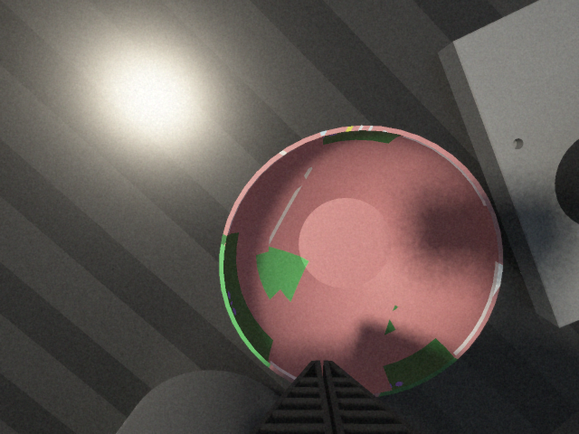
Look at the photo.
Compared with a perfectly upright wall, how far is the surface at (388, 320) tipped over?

Roughly 41°.

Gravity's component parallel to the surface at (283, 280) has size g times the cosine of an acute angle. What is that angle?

Roughly 47°.

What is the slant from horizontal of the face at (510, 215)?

Roughly 90°.

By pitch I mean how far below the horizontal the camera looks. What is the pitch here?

Roughly 81°.

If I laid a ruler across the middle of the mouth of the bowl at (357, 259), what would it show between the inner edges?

Roughly 9.8 centimeters.

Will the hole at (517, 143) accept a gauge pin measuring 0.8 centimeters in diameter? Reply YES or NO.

NO.

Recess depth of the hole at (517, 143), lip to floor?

Roughly 0.5 centimeters.

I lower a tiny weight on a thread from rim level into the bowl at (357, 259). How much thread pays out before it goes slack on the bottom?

Roughly 4.0 centimeters.

